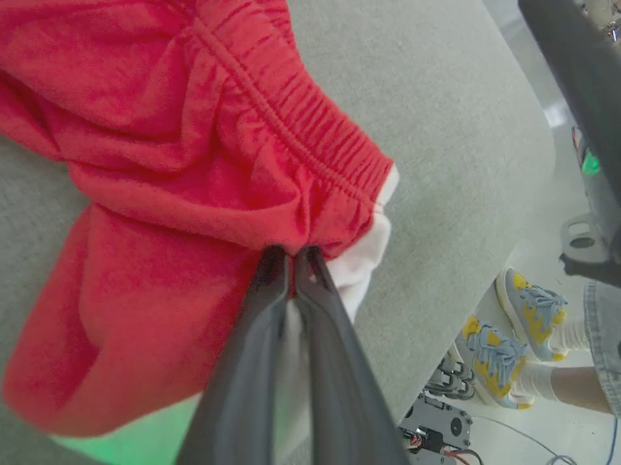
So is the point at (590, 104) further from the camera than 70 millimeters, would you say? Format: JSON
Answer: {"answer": true}
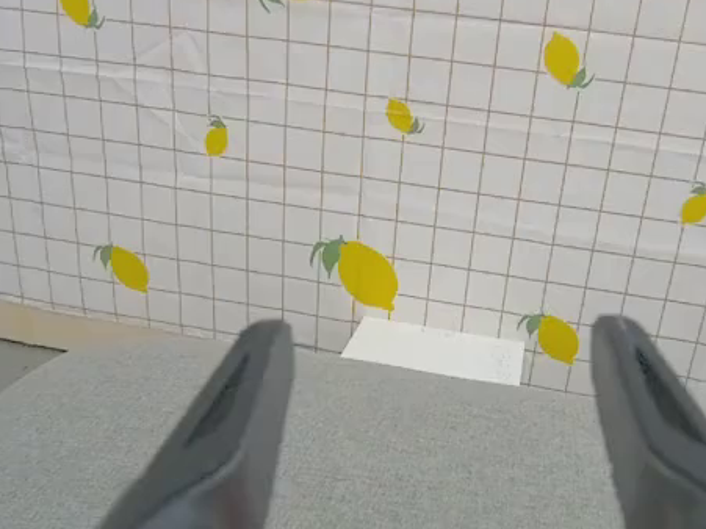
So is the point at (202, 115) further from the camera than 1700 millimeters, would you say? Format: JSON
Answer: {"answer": false}
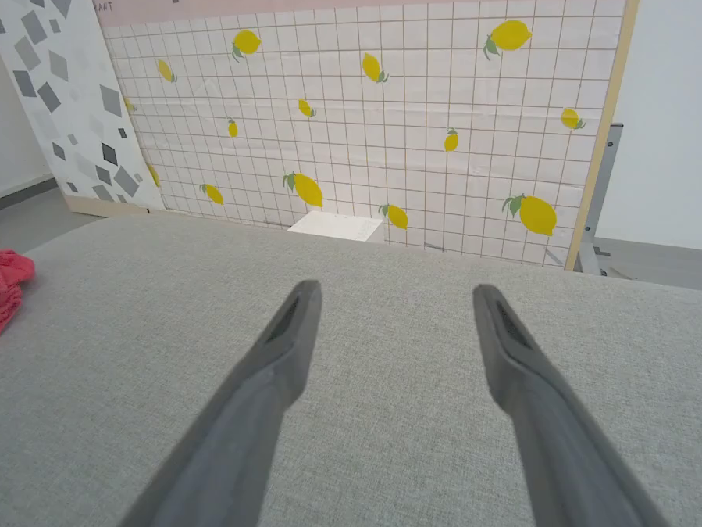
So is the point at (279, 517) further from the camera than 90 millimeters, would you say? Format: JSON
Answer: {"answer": true}
